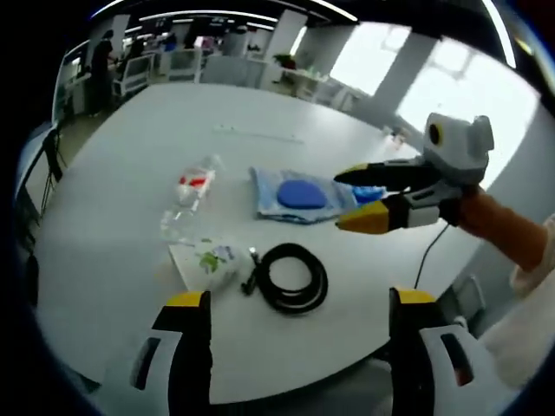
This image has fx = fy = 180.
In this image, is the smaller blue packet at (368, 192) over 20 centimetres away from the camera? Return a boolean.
True

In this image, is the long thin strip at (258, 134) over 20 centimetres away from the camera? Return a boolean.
True

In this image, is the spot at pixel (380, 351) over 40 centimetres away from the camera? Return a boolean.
False

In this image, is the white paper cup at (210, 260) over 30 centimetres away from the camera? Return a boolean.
False

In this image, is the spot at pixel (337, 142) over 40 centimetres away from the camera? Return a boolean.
True

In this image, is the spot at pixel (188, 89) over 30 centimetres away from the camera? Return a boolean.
True

